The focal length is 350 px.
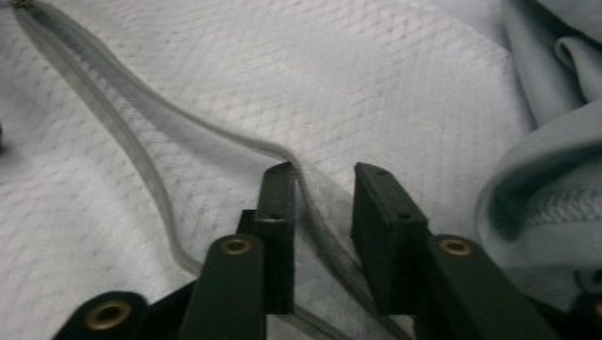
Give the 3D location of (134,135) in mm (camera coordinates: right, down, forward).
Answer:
(-51, -10, 104)

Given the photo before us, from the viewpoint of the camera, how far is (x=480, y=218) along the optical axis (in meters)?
0.084

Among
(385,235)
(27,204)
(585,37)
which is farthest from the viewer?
(585,37)

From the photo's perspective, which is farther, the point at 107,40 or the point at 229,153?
the point at 107,40

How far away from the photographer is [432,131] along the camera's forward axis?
0.129 m

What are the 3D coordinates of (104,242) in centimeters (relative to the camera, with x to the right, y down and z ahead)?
(-5.3, 1.9, 9.1)

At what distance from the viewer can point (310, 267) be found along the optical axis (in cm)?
8.9

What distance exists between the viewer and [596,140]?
80mm

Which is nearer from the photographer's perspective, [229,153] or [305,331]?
[305,331]

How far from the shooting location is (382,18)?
155 mm

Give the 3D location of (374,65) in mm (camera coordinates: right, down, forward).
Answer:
(30, -43, 143)

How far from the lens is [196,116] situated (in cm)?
11.0

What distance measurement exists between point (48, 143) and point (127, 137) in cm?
2.4

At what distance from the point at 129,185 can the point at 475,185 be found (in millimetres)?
111

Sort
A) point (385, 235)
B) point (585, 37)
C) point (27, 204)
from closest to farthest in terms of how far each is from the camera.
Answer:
point (385, 235) → point (27, 204) → point (585, 37)

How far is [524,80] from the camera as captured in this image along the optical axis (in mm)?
134

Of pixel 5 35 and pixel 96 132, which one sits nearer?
pixel 96 132

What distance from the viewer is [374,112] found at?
132 millimetres

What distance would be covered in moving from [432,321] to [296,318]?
31 millimetres

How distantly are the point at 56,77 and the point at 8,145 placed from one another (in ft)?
0.090

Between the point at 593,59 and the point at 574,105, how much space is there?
1.6 cm

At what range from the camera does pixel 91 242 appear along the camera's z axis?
0.090 metres

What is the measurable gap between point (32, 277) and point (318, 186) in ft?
0.253
